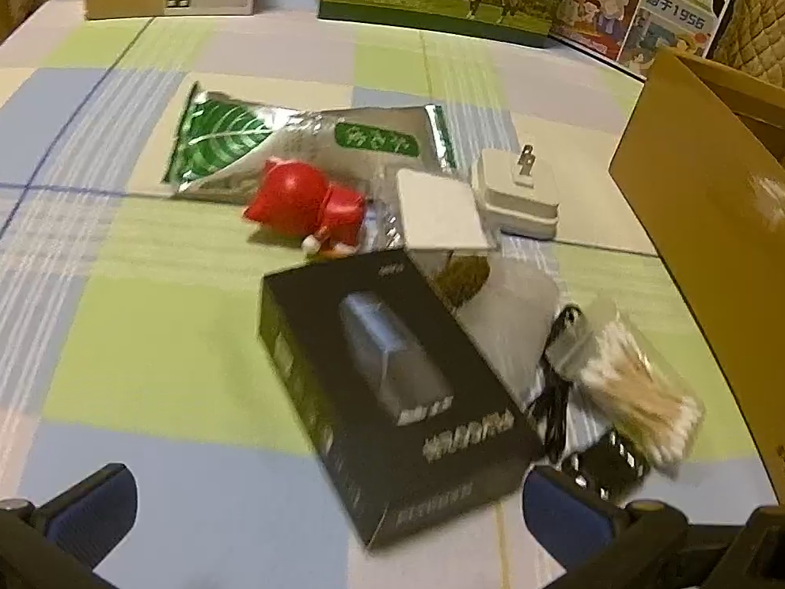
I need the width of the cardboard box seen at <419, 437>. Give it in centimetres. The cardboard box seen at <419, 437>: about 8.3 cm.
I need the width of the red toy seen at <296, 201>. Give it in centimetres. The red toy seen at <296, 201>: about 4.0 cm.
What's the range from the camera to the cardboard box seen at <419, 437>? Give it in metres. Depth: 0.225 m.
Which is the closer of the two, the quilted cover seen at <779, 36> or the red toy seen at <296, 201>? The red toy, by the look of it.
